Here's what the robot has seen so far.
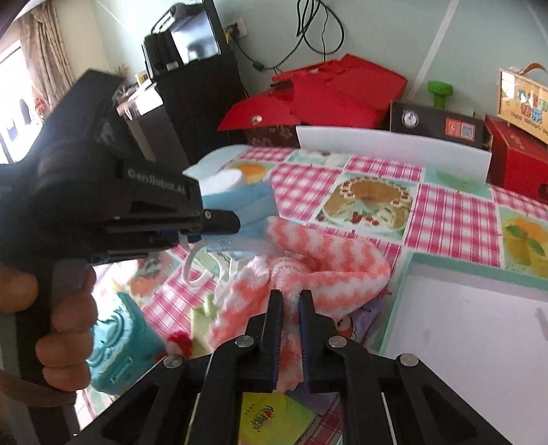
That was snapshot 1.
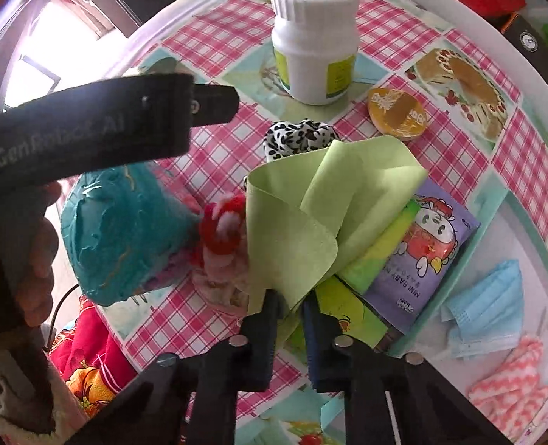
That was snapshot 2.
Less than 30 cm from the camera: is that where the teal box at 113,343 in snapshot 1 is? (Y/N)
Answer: Y
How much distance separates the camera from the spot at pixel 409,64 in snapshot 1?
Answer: 45.1 cm
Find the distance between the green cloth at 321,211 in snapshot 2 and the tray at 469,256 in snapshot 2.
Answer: 10.7 cm
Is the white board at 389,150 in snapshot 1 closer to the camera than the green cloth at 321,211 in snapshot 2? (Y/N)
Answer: N
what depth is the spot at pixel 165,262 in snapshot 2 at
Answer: 12.4 cm
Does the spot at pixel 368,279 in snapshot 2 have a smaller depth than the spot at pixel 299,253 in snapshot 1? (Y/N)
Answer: Y
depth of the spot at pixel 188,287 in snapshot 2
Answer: 17.2 cm
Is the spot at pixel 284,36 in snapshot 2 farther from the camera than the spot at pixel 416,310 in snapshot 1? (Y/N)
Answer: N
